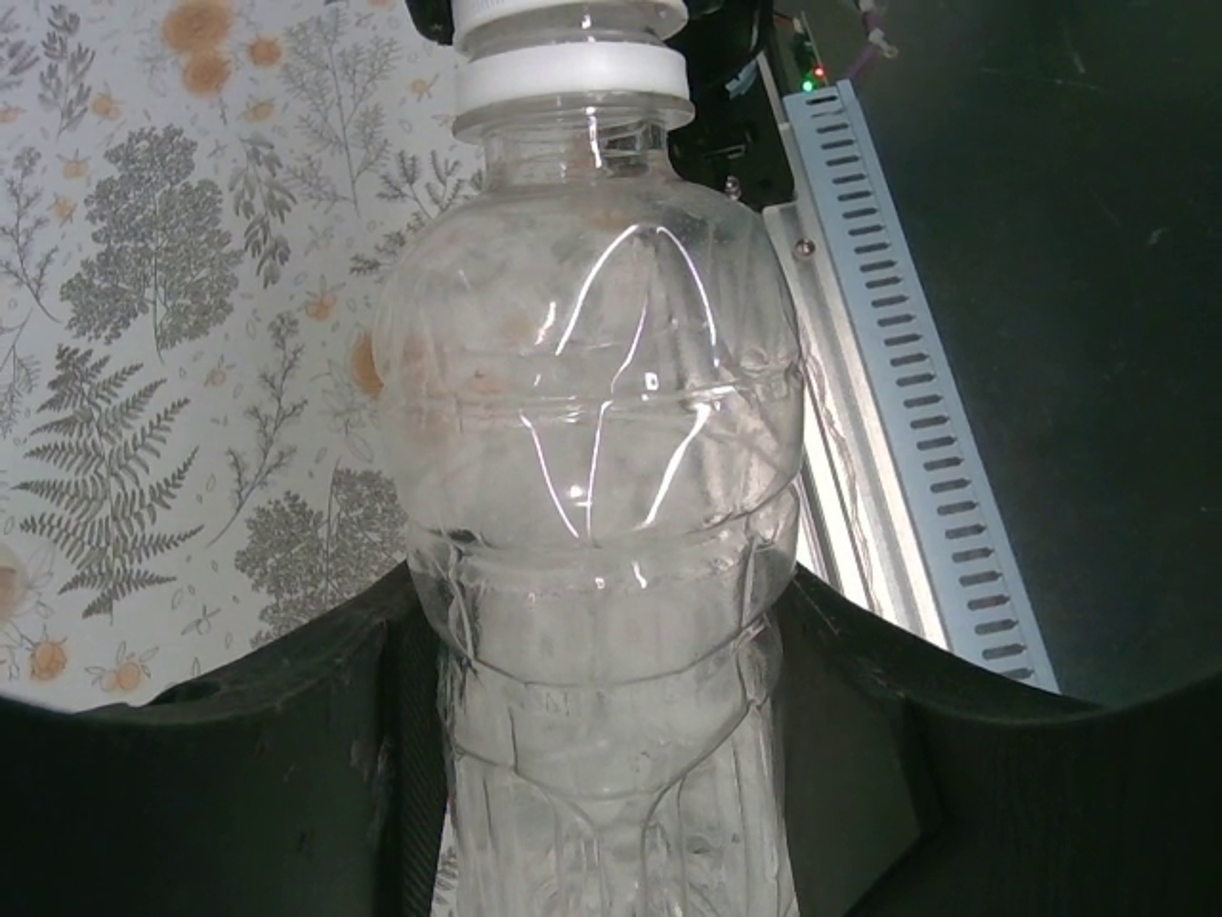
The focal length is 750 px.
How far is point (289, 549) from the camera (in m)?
0.37
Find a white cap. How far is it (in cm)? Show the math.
Pixel: (596, 65)
Opposite edges: (457, 83), (683, 68)
Apparent span = sqrt((683 - 457)^2 + (83 - 68)^2) = 226 px
Physical span: about 2.8 cm
Depth = focal length * physical span / apparent span = 750 * 2.8 / 226 = 9.3 cm
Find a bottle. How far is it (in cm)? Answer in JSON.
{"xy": [587, 333], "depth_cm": 8.8}
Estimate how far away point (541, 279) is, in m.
0.09
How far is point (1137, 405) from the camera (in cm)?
35.7
